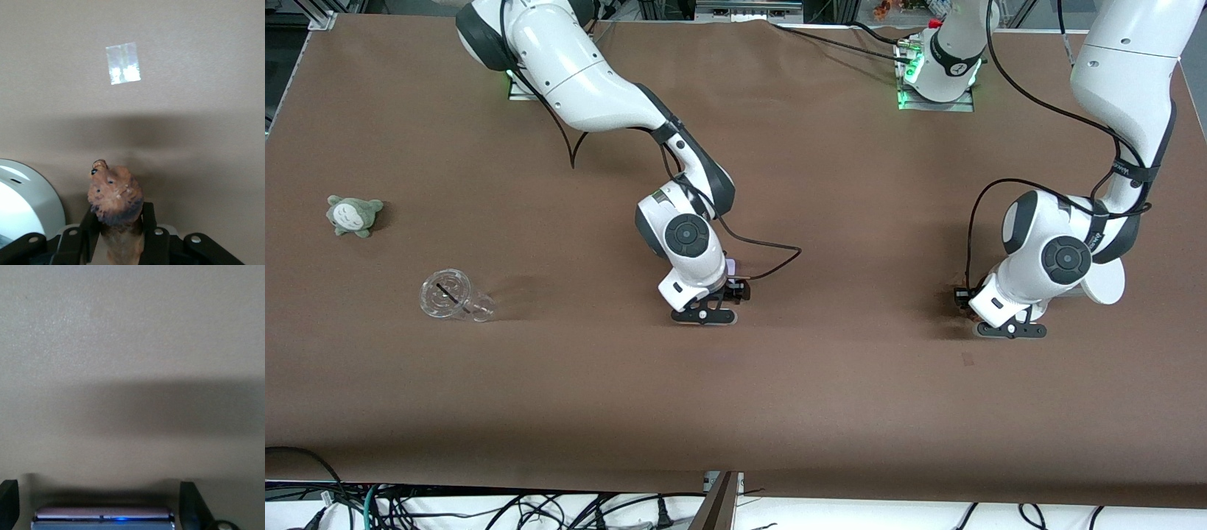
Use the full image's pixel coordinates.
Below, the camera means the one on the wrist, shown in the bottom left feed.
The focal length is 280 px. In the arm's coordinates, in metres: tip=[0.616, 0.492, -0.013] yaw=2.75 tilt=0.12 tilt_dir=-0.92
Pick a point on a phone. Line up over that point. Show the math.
Phone: pixel (101, 529)
Spot straight below the gripper: (102, 488)
Gap right in the picture ≈ 0.004 m
Gap up in the picture ≈ -0.010 m
Picture right, in the arm's axes = (cos(yaw), sin(yaw)) = (cos(2.75), sin(2.75)) = (-0.924, 0.382)
Picture up, in the arm's axes = (-sin(yaw), cos(yaw)) = (-0.382, -0.924)
Move = gap right · picture right + gap up · picture up = 0.004 · (-0.924, 0.382) + (-0.010) · (-0.382, -0.924) = (0.000, 0.011) m
Goal = tip + move = (0.616, 0.492) + (0.000, 0.011) = (0.616, 0.503) m
Length of the move = √(0.000² + 0.011²) = 0.011 m
Lined up to begin with (within 0.02 m)? 0.011 < 0.02, so yes
